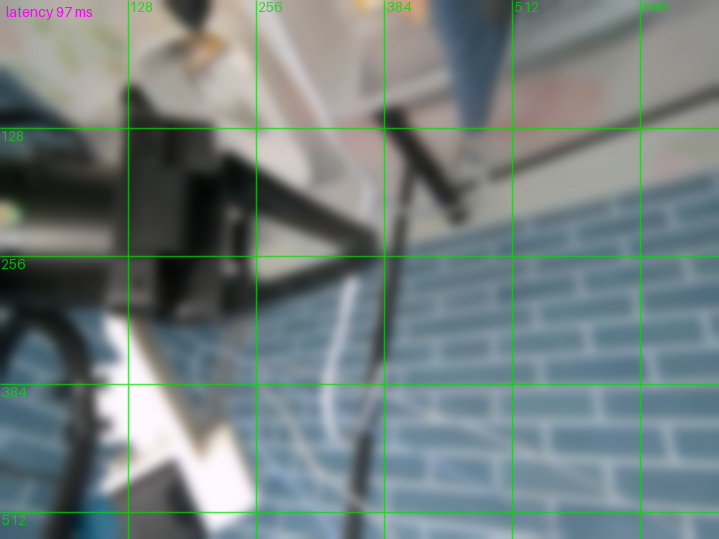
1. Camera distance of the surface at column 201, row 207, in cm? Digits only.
14.4
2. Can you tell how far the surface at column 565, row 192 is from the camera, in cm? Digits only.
61.0
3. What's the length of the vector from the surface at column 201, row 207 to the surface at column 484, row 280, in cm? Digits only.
61.2
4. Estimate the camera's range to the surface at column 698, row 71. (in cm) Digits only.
45.6
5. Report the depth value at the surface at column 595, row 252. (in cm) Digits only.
61.3
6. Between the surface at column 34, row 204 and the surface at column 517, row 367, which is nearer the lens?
surface at column 34, row 204
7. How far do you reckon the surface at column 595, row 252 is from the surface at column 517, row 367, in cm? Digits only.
19.2
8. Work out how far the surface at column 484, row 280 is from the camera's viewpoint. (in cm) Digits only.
69.6
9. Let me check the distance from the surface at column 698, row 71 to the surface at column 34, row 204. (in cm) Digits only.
59.5
